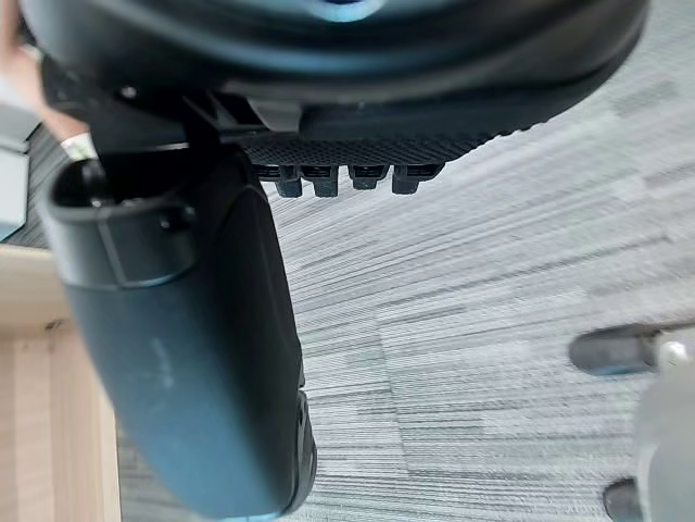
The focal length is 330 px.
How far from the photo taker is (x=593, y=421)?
47.4cm

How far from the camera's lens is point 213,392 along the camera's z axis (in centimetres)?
6.6

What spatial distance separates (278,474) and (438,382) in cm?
56.1

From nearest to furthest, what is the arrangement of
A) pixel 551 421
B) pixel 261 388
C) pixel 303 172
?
1. pixel 261 388
2. pixel 303 172
3. pixel 551 421

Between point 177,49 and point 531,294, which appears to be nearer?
point 177,49

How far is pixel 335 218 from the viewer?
0.75 metres

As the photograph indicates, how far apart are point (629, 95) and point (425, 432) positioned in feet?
2.10

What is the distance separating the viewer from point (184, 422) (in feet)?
0.22

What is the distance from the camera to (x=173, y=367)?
0.06m

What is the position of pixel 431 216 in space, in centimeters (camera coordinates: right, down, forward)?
(14.9, -9.0, 63.0)

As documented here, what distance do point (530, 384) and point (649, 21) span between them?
59.3cm

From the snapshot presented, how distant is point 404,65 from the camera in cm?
4.7

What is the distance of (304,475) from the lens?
0.10 m

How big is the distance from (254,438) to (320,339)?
26.50 inches

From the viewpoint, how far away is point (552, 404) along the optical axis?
1.649 ft

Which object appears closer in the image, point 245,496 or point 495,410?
point 245,496

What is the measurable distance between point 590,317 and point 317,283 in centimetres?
51.2

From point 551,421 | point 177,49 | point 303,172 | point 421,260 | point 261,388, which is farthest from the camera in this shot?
point 421,260

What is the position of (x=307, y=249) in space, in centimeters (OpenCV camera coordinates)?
(-11.0, -3.5, 78.1)

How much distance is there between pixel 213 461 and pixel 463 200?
1.968 ft

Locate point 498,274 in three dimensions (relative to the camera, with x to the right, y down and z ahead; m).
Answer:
(0.247, 0.018, 0.558)

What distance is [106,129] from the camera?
0.171 feet
